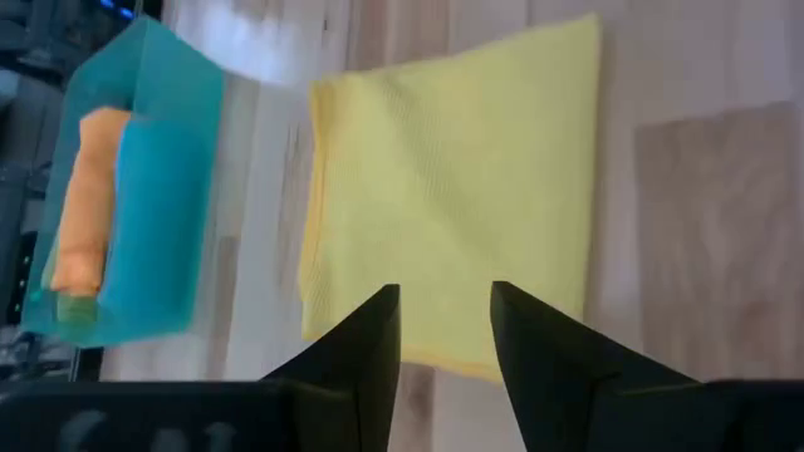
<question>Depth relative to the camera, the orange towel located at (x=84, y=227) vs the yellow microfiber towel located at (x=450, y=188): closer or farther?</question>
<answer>farther</answer>
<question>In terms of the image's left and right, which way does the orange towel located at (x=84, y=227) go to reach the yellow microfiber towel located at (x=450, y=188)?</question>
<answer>right</answer>
